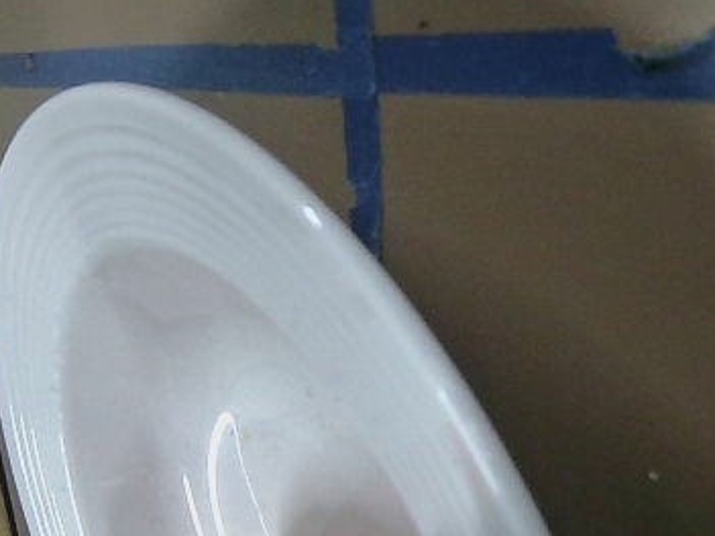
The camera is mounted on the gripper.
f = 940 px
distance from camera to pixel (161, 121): 157 mm
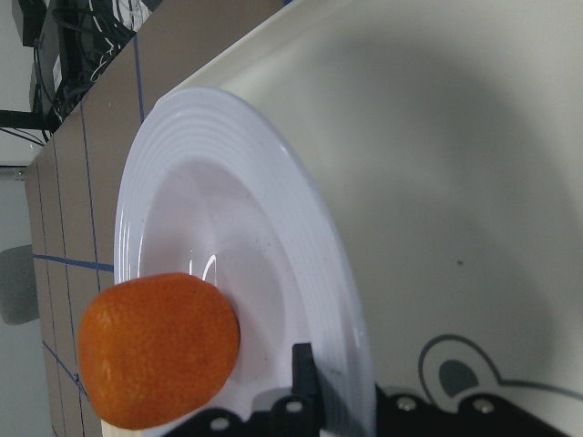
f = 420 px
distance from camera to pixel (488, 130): 145 mm
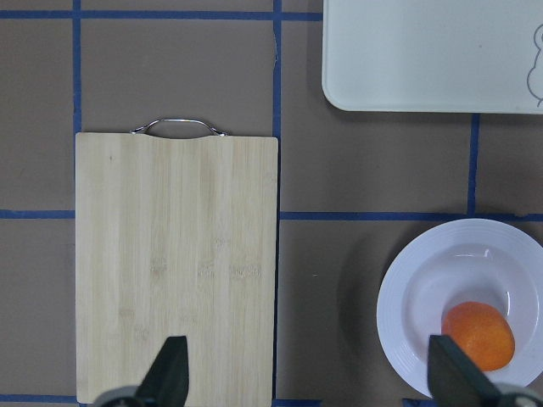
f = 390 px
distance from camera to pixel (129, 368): 481 mm
